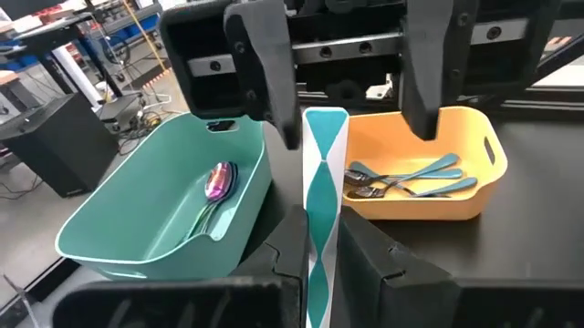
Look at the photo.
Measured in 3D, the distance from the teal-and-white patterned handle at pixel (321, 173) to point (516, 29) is 12.9 cm.
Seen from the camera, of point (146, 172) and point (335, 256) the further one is point (146, 172).
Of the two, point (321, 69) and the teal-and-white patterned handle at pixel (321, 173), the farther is point (321, 69).
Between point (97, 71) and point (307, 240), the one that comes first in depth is point (307, 240).
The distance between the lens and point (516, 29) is 14.0 cm.
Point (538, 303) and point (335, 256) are 6.7 cm apart.
